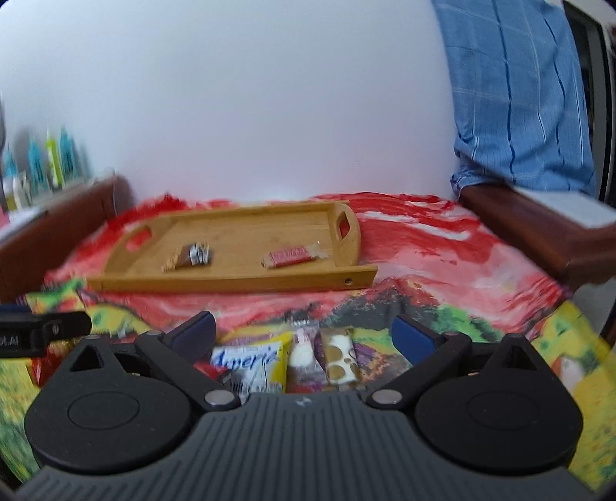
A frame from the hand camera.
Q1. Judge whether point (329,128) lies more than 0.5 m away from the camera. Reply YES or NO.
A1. YES

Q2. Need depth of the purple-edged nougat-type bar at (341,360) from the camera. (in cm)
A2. Somewhere near 21.1 cm.

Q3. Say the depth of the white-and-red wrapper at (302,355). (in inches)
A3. Depth: 8.4 in.

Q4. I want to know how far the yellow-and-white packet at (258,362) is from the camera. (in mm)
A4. Its depth is about 201 mm.

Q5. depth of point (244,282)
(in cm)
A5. Around 30.7 cm.

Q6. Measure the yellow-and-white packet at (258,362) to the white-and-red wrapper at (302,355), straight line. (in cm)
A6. roughly 3.5 cm

